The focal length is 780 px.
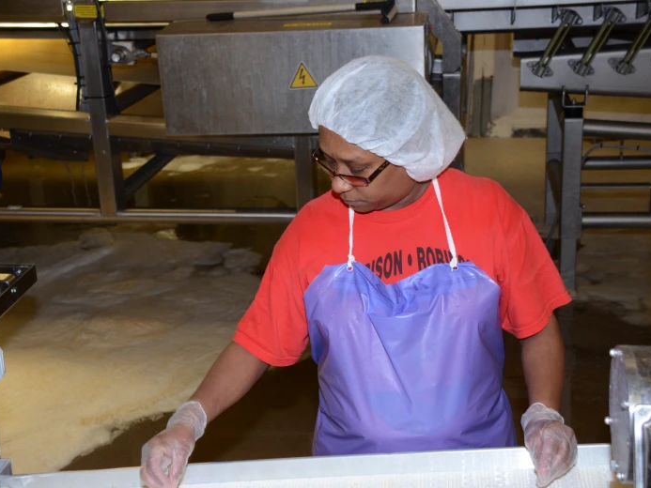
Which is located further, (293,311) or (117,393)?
(117,393)

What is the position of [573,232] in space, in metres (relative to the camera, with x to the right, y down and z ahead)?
(0.98, -0.05, 3.11)

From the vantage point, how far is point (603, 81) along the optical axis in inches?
113

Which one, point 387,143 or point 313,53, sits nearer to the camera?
point 387,143

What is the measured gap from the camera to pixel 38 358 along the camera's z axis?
2832mm

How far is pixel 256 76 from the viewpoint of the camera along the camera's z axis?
234cm

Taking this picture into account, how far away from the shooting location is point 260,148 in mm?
2834

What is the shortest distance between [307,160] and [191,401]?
1.62 m

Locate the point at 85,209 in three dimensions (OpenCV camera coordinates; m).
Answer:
(-0.90, -0.13, 2.93)

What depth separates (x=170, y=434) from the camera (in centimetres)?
111

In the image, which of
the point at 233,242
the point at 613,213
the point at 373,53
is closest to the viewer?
the point at 373,53

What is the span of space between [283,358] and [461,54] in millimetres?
1567

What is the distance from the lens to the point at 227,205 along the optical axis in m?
4.42

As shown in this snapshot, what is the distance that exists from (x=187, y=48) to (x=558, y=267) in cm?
179

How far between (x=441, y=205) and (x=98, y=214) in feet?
6.39

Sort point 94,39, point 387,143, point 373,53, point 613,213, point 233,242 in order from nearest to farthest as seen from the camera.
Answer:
1. point 387,143
2. point 373,53
3. point 94,39
4. point 613,213
5. point 233,242

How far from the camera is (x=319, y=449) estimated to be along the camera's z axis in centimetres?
135

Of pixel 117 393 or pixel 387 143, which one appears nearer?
pixel 387 143

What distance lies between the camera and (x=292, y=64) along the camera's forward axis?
2304 mm

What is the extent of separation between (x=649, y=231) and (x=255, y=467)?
3363 millimetres

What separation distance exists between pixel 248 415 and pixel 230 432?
0.11 metres

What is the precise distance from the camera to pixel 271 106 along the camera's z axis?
2387mm

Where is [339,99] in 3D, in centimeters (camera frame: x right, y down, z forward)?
(2, -22, 118)
